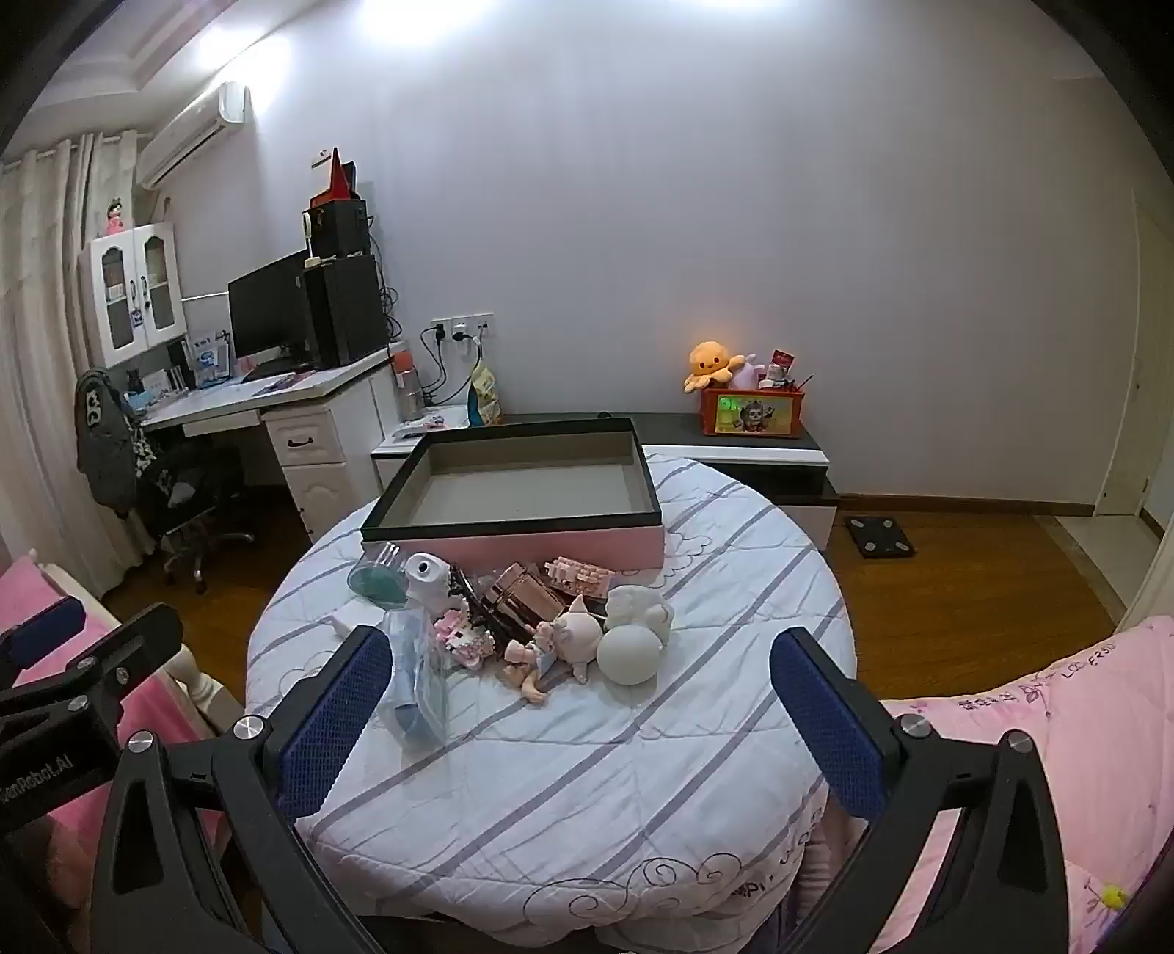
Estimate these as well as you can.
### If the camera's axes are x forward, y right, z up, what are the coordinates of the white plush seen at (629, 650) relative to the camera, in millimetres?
(285, 34, -96)

